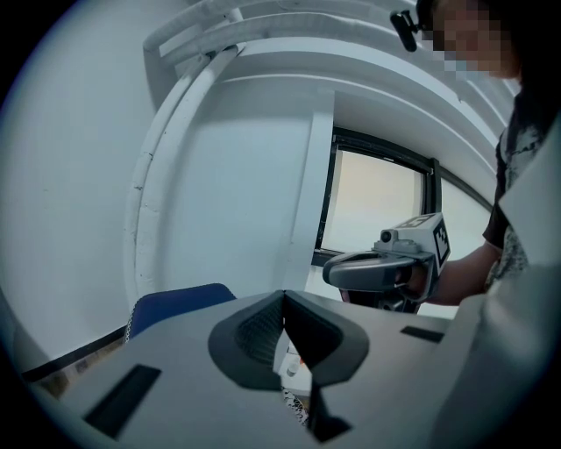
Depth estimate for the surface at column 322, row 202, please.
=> 466 mm
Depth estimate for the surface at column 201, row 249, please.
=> 558 mm
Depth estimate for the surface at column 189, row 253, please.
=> 568 mm
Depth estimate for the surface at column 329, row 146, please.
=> 468 mm
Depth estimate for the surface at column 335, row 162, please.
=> 775 mm
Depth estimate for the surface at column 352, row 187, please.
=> 771 mm
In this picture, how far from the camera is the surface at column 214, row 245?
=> 548 mm
